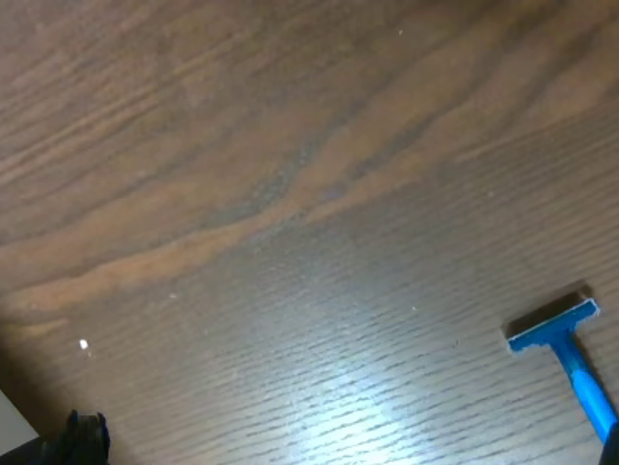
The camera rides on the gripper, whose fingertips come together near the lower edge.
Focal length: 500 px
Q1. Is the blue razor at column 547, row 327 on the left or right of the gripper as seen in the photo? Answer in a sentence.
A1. To grasp the blue razor at column 547, row 327, the jaws have to slide right.

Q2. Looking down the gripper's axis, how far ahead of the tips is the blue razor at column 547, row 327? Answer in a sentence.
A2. The approach depth from the fingertips to the blue razor at column 547, row 327 is about 126 mm.

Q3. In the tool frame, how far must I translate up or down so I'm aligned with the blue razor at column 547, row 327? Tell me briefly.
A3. The gripper should go 44 mm down.

